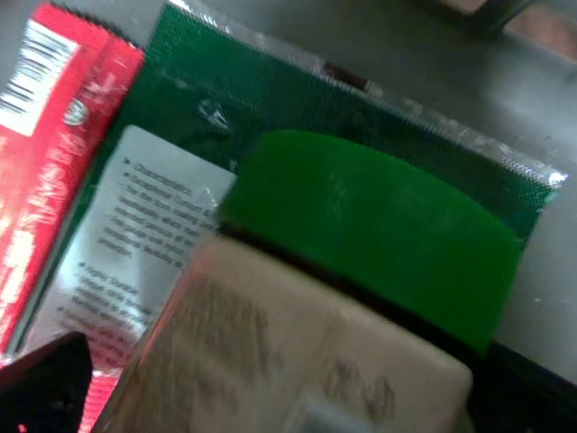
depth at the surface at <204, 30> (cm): 12
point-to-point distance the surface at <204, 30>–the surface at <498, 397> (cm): 12
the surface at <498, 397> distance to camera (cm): 8
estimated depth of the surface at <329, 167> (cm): 7
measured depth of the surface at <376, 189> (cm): 7
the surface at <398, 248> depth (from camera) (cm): 7
